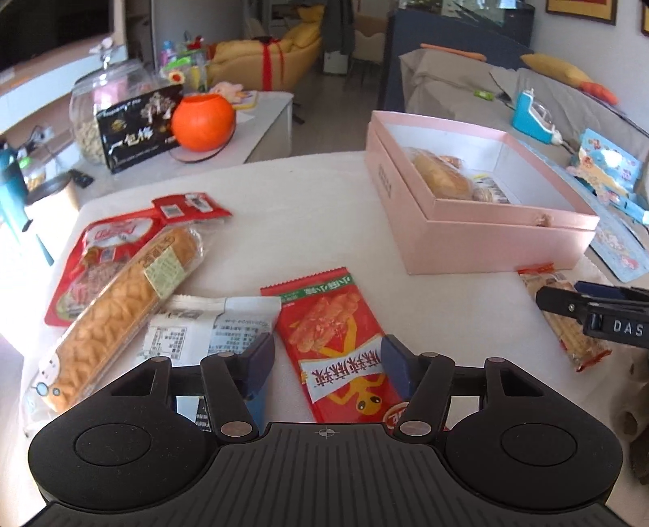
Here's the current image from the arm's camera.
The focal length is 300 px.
Need depth of the spot at (157, 391) from the camera. Tell me briefly.
Answer:
About 70 mm from the camera.
Straight-line distance, the spot at (245, 66) to the spot at (452, 324)? Tell me briefly.
Answer:
It comes to 1833 mm.
Tell me whether the glossy red snack packet at (339, 343) is closer to the camera than the spot at (525, 51).
Answer:
yes
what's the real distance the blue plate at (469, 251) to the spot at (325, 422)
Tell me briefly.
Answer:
I can't see the blue plate here.
